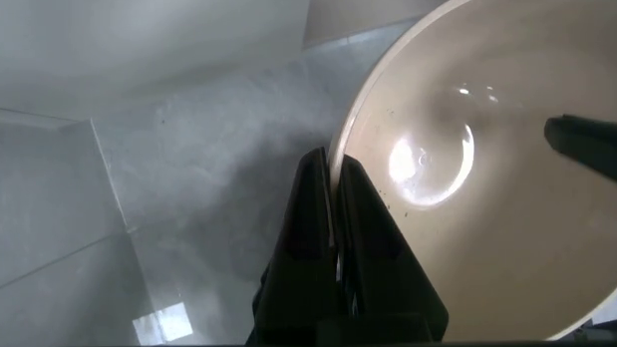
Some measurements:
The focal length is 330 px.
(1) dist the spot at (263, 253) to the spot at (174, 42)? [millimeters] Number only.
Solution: 480
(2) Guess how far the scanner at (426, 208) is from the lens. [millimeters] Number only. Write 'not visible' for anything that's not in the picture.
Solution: not visible
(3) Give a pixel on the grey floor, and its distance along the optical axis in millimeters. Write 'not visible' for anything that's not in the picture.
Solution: (167, 193), 684 mm
